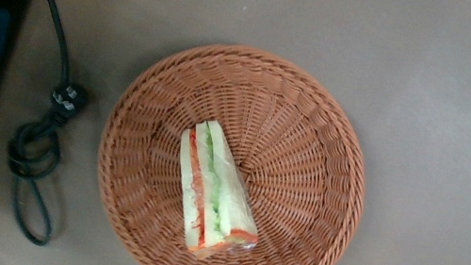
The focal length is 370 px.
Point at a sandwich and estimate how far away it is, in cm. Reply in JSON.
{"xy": [218, 218], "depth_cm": 34.4}
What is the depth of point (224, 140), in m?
0.402
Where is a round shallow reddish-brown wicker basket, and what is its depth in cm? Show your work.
Location: (291, 138)
Edge pixels: (111, 115), (351, 235)
Apparent span = sqrt((351 - 111)**2 + (235 - 115)**2) = 268 px
Physical span ~ 29.2 cm
Distance from the camera = focal length * physical span / apparent span = 370 * 29.2 / 268 = 40.3 cm
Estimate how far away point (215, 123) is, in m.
0.410
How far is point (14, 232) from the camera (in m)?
0.499
